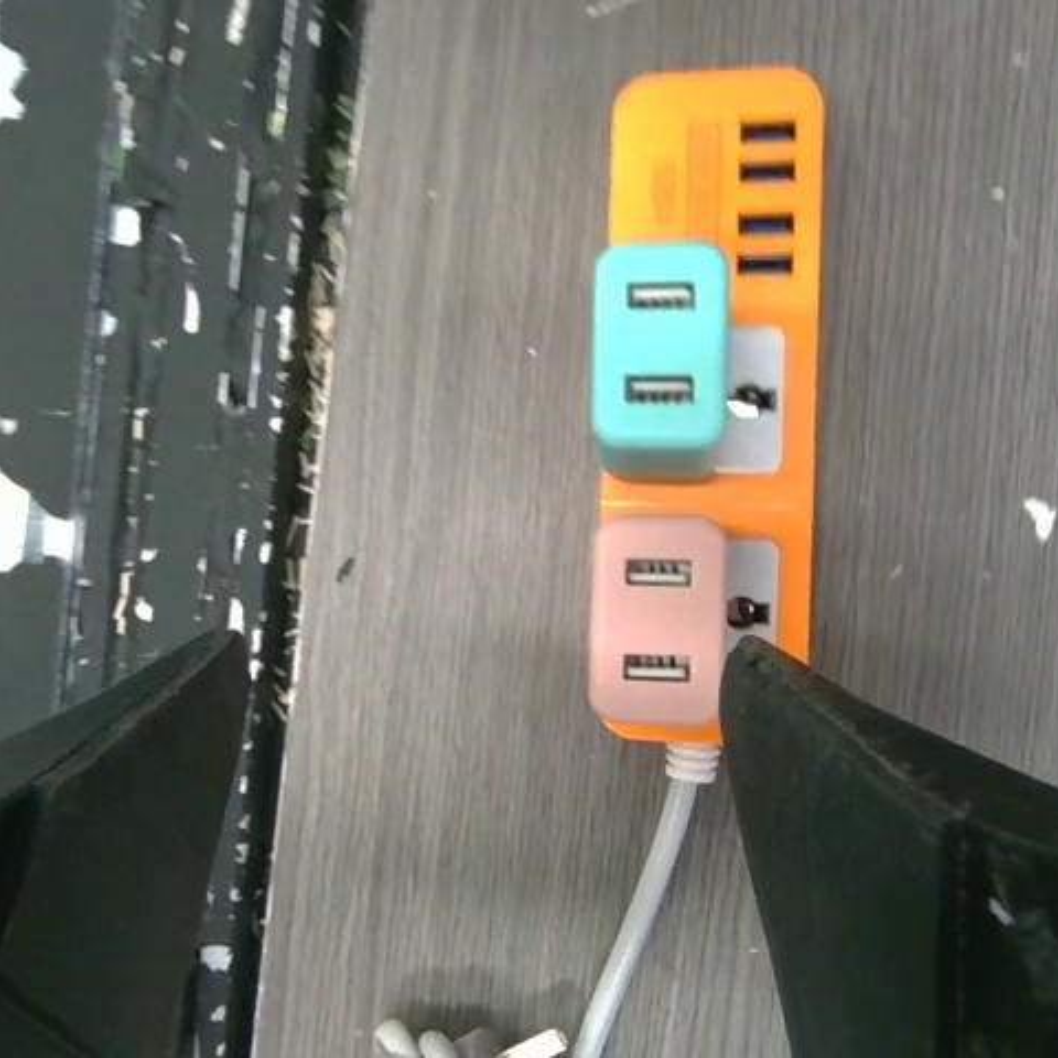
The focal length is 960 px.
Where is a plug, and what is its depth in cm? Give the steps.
Position in the image: (660, 303)
Opposite edges: (594, 361), (726, 361)
Apparent size = 726 − 594 = 132 px
Real size ≈ 2.4 cm
Depth = focal length × real size ÷ apparent size = 960 × 2.4 ÷ 132 = 17.5 cm
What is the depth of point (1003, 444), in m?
0.239
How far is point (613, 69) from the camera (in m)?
0.259
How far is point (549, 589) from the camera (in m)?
0.259
